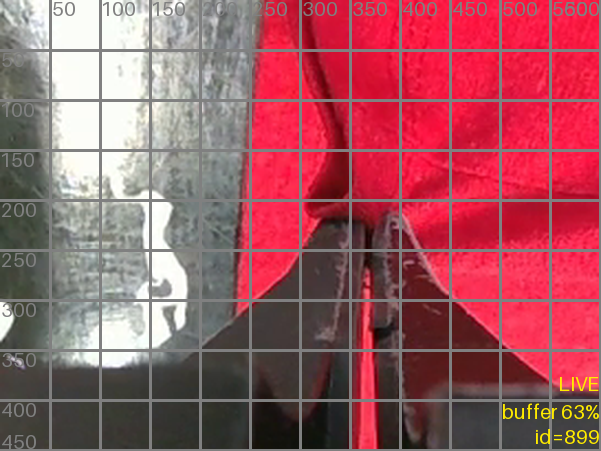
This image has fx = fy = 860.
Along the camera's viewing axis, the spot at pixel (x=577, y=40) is 18.5 cm out.
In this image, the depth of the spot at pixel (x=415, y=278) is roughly 10.6 cm.
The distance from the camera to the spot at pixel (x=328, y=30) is 17.9 cm.
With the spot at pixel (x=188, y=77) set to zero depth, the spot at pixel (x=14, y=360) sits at 5.1 cm.
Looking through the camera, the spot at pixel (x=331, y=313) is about 9.5 cm away.
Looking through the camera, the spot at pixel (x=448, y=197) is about 20.0 cm away.
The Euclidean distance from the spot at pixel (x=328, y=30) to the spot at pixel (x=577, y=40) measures 5.6 cm.
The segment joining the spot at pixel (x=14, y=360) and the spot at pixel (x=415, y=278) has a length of 17.5 cm.
